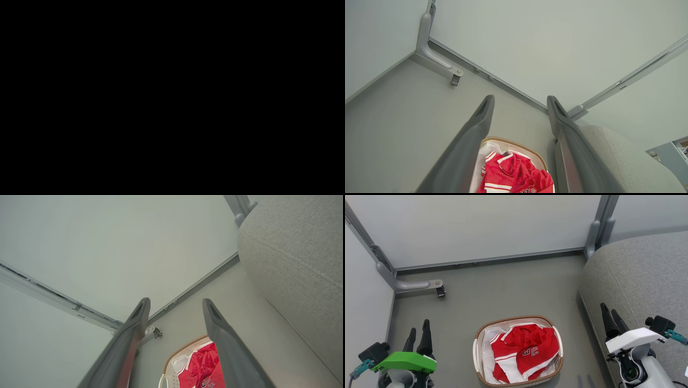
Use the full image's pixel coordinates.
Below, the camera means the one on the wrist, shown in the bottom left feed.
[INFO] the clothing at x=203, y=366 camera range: 372 millimeters
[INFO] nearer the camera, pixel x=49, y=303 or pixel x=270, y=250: pixel x=270, y=250
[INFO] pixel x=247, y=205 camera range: 548 millimeters
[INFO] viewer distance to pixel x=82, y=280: 714 millimeters
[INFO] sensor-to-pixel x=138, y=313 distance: 93 millimeters
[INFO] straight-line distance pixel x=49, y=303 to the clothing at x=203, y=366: 785 millimeters
